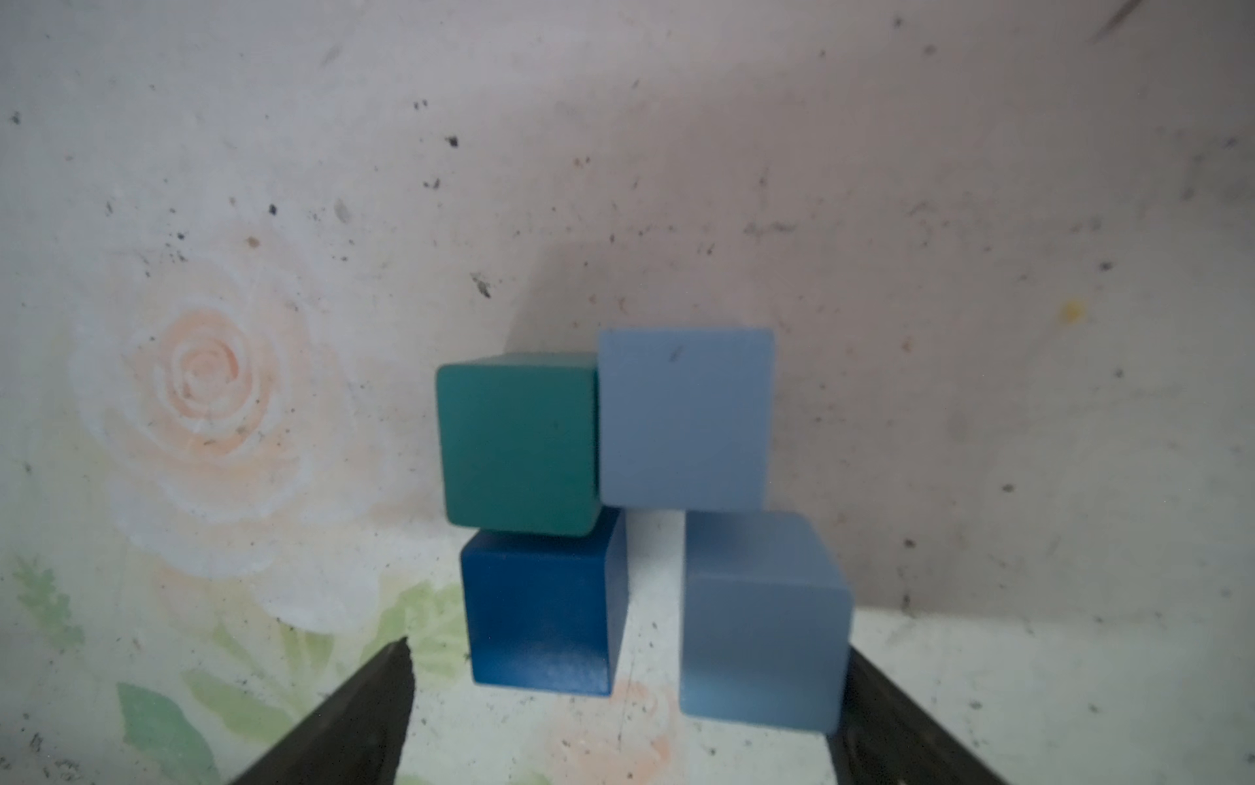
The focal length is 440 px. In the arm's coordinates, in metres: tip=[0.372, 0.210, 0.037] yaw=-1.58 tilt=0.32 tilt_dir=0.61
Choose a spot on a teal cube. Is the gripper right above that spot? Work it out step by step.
Teal cube: at (516, 404)
Going straight down, the gripper lands at: (611, 665)
Offset right in the image ~ -0.016 m
Offset up in the image ~ 0.054 m
Image right, in the arm's axes = (cos(yaw), sin(yaw)) = (cos(-1.58), sin(-1.58)) = (-0.009, -1.000)
Image up, in the arm's axes = (-sin(yaw), cos(yaw)) = (1.000, -0.009)
Move = offset right * image right + offset up * image up = -0.016 * (-0.009, -1.000) + 0.054 * (1.000, -0.009) = (0.054, 0.016) m
New position = tip + move = (0.372, 0.210) + (0.054, 0.016) = (0.426, 0.226) m
Distance to move = sqrt(0.054**2 + 0.016**2) = 0.056 m
Lined up (within 0.02 m)? 0.056 >= 0.02, so no
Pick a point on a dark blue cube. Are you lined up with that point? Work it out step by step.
Dark blue cube: at (542, 587)
Going straight down, the gripper lands at: (611, 665)
Offset right in the image ~ -0.012 m
Offset up in the image ~ 0.020 m
Image right, in the arm's axes = (cos(yaw), sin(yaw)) = (cos(-1.58), sin(-1.58)) = (-0.009, -1.000)
Image up, in the arm's axes = (-sin(yaw), cos(yaw)) = (1.000, -0.009)
Move = offset right * image right + offset up * image up = -0.012 * (-0.009, -1.000) + 0.020 * (1.000, -0.009) = (0.020, 0.012) m
New position = tip + move = (0.372, 0.210) + (0.020, 0.012) = (0.392, 0.222) m
Distance to move = sqrt(0.020**2 + 0.012**2) = 0.023 m
Lined up (within 0.02 m)? 0.023 >= 0.02, so no
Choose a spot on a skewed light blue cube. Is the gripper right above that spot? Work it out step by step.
Skewed light blue cube: at (769, 600)
Going straight down, the gripper lands at: (611, 665)
Offset right in the image ~ 0.030 m
Offset up in the image ~ 0.024 m
Image right, in the arm's axes = (cos(yaw), sin(yaw)) = (cos(-1.58), sin(-1.58)) = (-0.009, -1.000)
Image up, in the arm's axes = (-sin(yaw), cos(yaw)) = (1.000, -0.009)
Move = offset right * image right + offset up * image up = 0.030 * (-0.009, -1.000) + 0.024 * (1.000, -0.009) = (0.024, -0.030) m
New position = tip + move = (0.372, 0.210) + (0.024, -0.030) = (0.396, 0.180) m
Distance to move = sqrt(0.024**2 + (-0.030)**2) = 0.038 m
Lined up (within 0.02 m)? 0.038 >= 0.02, so no
